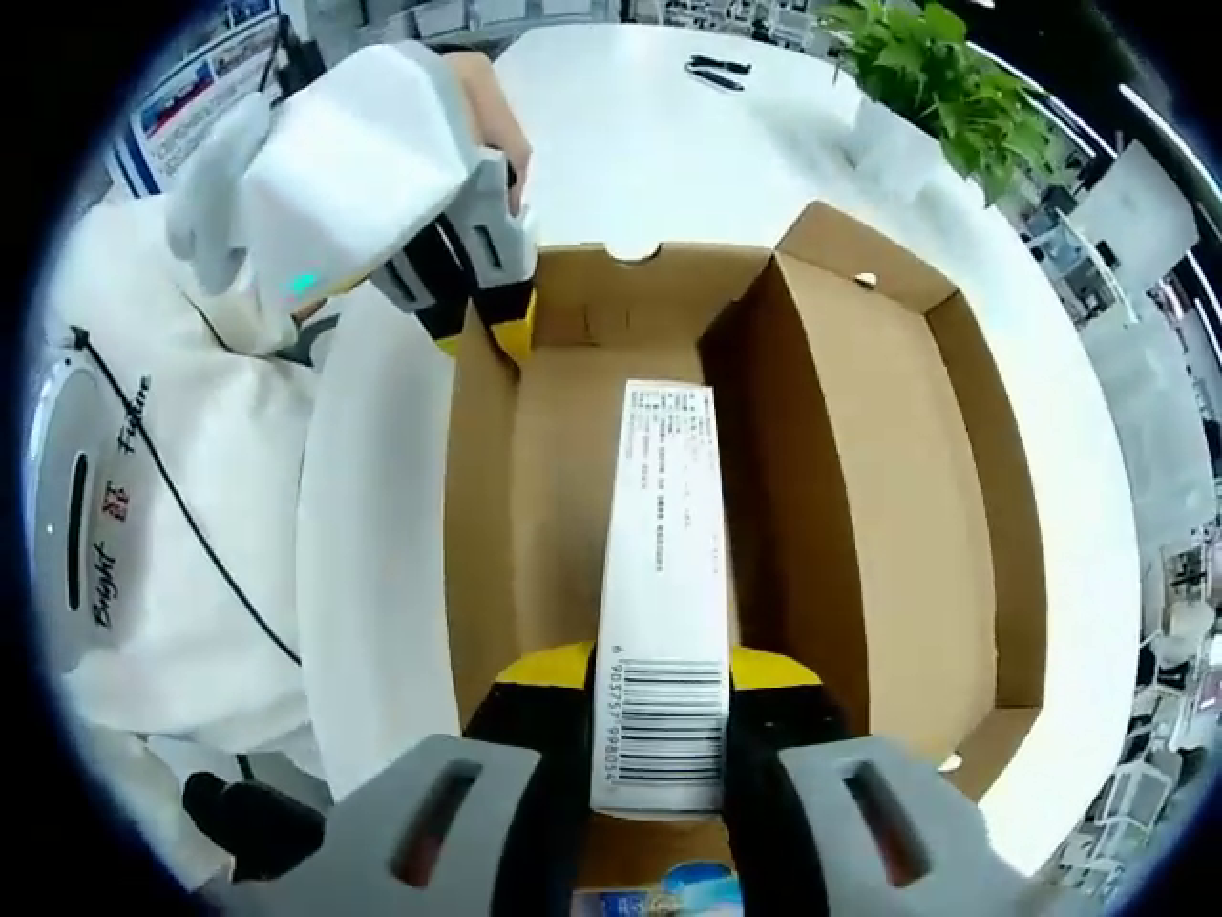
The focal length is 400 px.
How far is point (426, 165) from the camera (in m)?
0.076
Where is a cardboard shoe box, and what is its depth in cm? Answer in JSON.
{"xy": [884, 564], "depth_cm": 14.5}
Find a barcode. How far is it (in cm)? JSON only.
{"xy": [673, 721], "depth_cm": 6.9}
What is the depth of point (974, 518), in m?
0.187
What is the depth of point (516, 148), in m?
0.117
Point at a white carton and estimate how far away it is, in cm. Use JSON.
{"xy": [663, 644], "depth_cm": 7.7}
